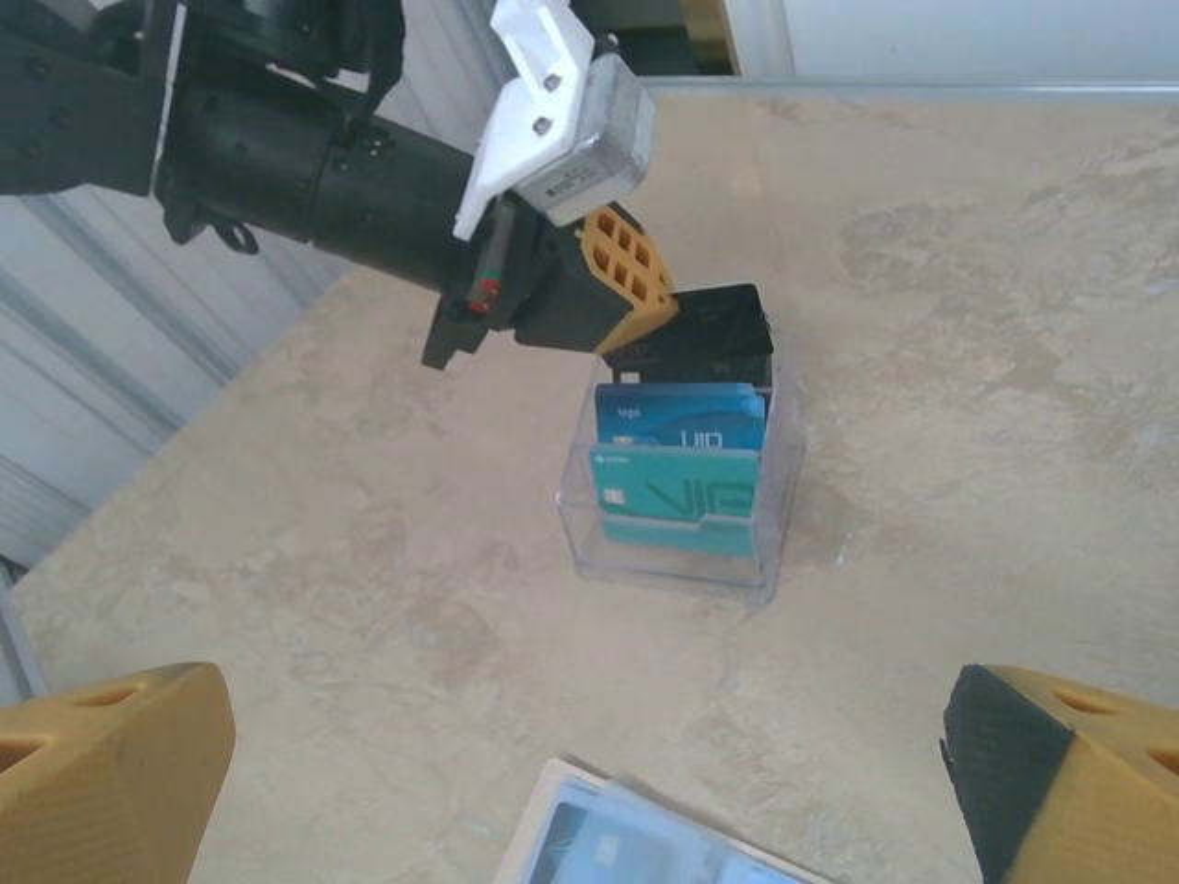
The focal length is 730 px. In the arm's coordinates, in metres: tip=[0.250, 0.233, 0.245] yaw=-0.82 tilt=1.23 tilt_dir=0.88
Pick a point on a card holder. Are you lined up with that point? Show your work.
Card holder: at (682, 516)
Where the gripper would land if lowered straight down: below the image
Offset right in the image: about -0.030 m
Offset up in the image: about 0.177 m
Image right, in the arm's axes = (cos(yaw), sin(yaw)) = (cos(-0.82), sin(-0.82)) = (0.682, -0.731)
Image up, in the arm's axes = (-sin(yaw), cos(yaw)) = (0.731, 0.682)
Move = offset right * image right + offset up * image up = -0.030 * (0.682, -0.731) + 0.177 * (0.731, 0.682) = (0.109, 0.143) m
Goal = tip + move = (0.250, 0.233) + (0.109, 0.143) = (0.359, 0.376) m
Distance to move = sqrt(0.109^2 + 0.143^2) = 0.180 m
Lined up (within 0.02 m)? 0.180 >= 0.02, so no
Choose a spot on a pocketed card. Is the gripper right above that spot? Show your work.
Pocketed card: at (686, 415)
Where the gripper would land if lowered straight down: below the image
Offset right in the image: about -0.017 m
Offset up in the image: about 0.214 m
Image right, in the arm's axes = (cos(yaw), sin(yaw)) = (cos(-0.82), sin(-0.82)) = (0.682, -0.731)
Image up, in the arm's axes = (-sin(yaw), cos(yaw)) = (0.731, 0.682)
Move = offset right * image right + offset up * image up = -0.017 * (0.682, -0.731) + 0.214 * (0.731, 0.682) = (0.145, 0.158) m
Goal = tip + move = (0.250, 0.233) + (0.145, 0.158) = (0.395, 0.391) m
Distance to move = sqrt(0.145^2 + 0.158^2) = 0.214 m
Lined up (within 0.02 m)? 0.214 >= 0.02, so no
